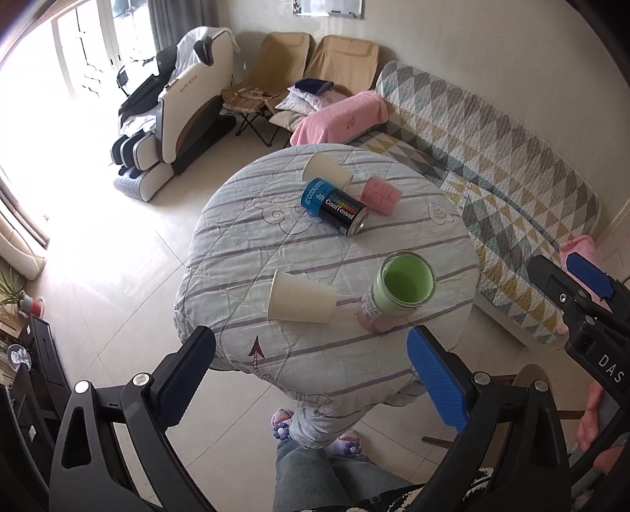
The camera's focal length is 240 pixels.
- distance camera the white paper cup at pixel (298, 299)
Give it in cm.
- ~30.9 cm.
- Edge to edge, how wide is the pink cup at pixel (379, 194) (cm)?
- ~6.7 cm.
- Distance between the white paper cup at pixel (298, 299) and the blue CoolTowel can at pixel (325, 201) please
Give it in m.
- ~0.183 m.
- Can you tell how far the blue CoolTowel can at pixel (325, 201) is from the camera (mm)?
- ~407 mm.
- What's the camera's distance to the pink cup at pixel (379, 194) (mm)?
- ~424 mm.
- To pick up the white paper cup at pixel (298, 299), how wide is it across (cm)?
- ~5.8 cm.
